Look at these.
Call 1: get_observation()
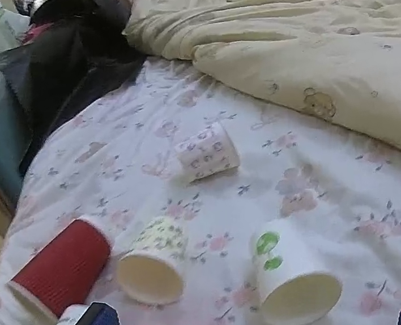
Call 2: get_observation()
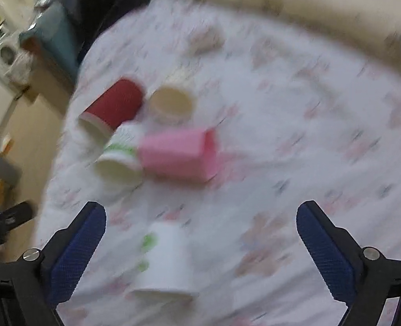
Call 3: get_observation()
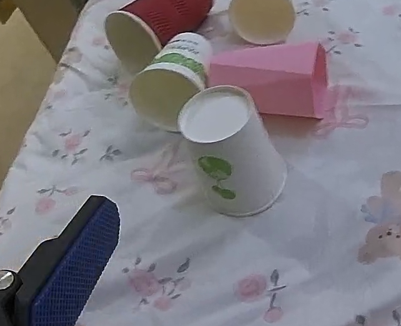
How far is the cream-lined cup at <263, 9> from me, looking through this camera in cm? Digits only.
37.0
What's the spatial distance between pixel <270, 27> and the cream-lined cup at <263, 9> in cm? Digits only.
2.1
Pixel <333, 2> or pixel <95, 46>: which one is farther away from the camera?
pixel <95, 46>
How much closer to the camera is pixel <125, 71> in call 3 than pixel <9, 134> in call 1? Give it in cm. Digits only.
16.5
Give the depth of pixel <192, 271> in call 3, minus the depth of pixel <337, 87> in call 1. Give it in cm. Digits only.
-14.4
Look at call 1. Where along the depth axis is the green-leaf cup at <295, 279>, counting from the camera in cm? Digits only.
24.4
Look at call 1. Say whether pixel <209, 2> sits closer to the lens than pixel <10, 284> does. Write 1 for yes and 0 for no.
0
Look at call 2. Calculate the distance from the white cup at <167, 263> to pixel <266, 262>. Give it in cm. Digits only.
10.5
